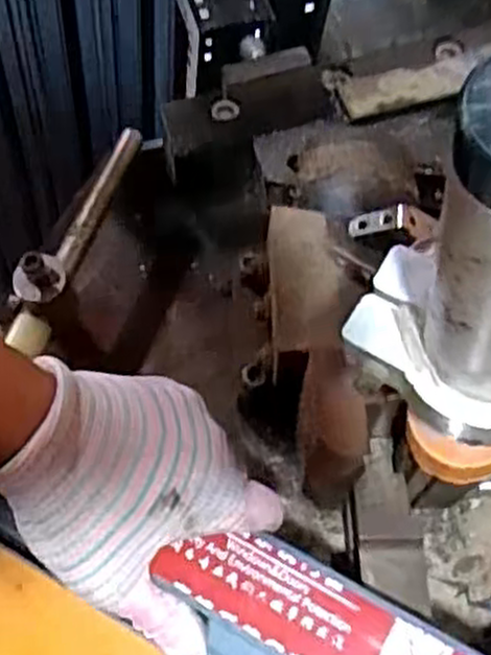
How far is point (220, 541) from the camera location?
1.279 ft

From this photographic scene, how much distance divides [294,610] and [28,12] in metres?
0.567

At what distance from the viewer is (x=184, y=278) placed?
0.516 metres

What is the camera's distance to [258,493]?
394 mm

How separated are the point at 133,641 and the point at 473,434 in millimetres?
250

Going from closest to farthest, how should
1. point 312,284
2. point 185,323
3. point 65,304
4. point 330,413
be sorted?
point 330,413
point 312,284
point 65,304
point 185,323

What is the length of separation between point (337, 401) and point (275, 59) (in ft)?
0.914

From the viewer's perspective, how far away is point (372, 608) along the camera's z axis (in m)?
0.382

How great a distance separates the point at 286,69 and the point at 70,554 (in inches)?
13.23

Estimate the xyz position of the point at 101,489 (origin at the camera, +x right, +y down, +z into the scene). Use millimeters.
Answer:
(-62, 68, 355)

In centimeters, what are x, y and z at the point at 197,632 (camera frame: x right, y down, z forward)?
(-2.3, 13.7, 39.2)

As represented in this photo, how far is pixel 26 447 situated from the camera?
0.341 metres

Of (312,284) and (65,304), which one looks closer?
(312,284)

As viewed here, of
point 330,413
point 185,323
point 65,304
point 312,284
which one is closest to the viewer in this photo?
point 330,413

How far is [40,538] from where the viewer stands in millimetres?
358

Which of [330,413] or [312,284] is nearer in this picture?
[330,413]

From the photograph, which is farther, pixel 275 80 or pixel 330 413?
pixel 275 80

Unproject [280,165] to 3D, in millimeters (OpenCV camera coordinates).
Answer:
(21, -100, 499)

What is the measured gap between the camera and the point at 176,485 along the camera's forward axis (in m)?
0.363

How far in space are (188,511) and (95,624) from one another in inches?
4.53

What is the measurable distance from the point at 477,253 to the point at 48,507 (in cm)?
23.4

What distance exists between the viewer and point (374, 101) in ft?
1.661

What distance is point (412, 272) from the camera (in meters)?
0.277
